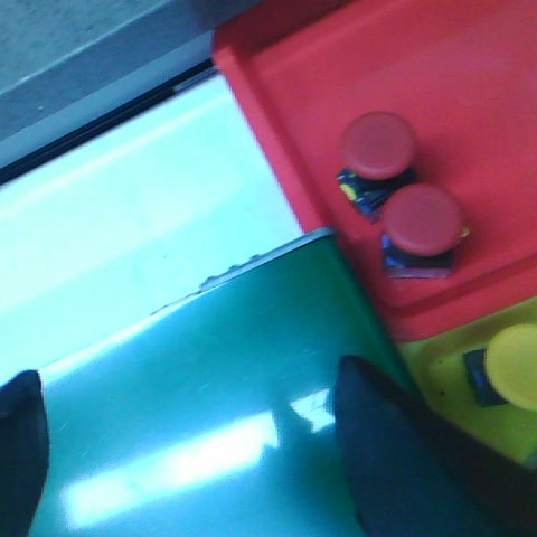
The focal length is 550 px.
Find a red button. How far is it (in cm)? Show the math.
Location: (379, 140)
Edge pixels: (379, 112), (379, 179)
Span in the image = 179 - 112 = 67 px
True span ~ 3.6 cm
Depth = focal length * true span / span in the image = 550 * 3.6 / 67 = 29.6 cm
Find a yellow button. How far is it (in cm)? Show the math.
Location: (516, 351)
Edge pixels: (514, 326), (514, 403)
Span in the image = 403 - 326 = 77 px
True span ~ 3.3 cm
Depth = focal length * true span / span in the image = 550 * 3.3 / 77 = 23.6 cm
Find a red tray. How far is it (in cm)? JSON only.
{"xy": [457, 66], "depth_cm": 35.9}
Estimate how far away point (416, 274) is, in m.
0.32
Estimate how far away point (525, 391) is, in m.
0.24
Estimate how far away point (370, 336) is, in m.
0.27
